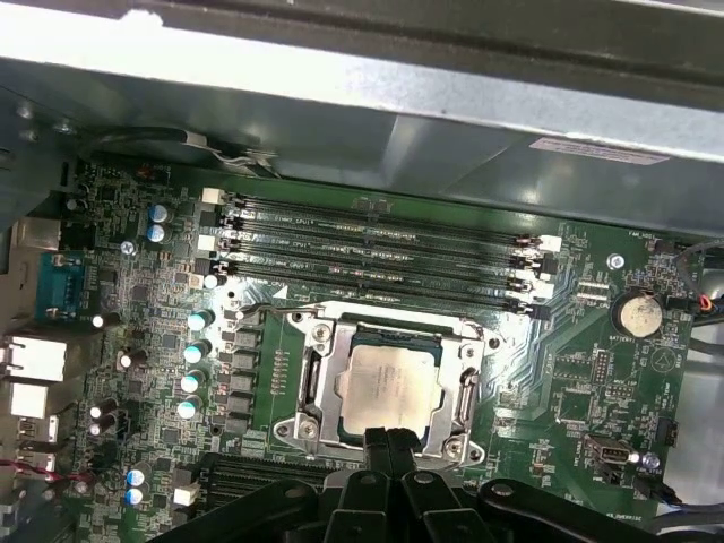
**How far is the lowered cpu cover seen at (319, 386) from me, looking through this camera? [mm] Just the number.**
208

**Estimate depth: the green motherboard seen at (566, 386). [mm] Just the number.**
216

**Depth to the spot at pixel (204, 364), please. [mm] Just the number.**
212

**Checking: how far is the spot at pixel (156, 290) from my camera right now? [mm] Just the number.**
210

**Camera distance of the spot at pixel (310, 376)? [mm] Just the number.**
210

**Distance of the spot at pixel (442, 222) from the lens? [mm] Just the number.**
208

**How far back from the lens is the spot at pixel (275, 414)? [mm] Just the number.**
215

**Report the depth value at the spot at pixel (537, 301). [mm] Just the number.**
209

